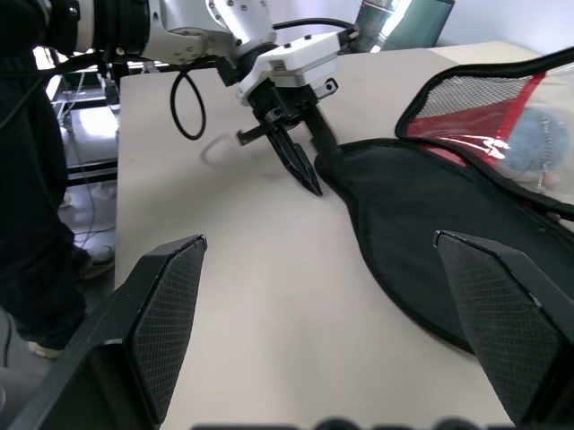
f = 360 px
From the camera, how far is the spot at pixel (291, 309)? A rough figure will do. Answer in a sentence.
The depth is 0.24 metres.
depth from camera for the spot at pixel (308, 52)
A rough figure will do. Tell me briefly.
Roughly 0.27 metres.
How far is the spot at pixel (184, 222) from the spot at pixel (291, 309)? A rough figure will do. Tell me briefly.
Just about 0.13 metres.
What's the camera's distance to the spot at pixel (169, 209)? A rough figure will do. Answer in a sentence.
It's 0.32 metres away.
